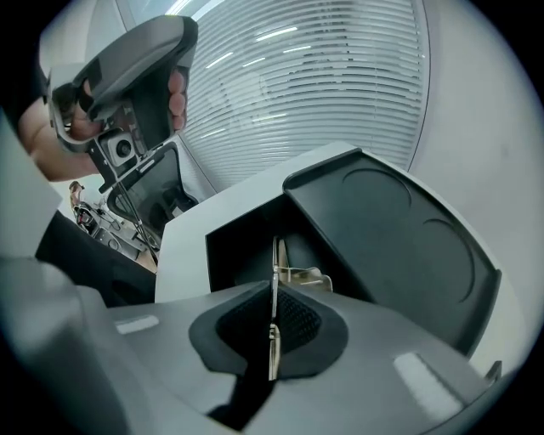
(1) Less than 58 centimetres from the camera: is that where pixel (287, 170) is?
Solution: Yes
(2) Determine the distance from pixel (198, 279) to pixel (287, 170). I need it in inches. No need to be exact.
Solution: 11
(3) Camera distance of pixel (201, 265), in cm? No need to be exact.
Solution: 19
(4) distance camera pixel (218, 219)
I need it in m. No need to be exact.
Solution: 0.25
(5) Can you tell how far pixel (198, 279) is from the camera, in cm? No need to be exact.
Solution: 18
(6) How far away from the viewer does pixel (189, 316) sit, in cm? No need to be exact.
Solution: 5
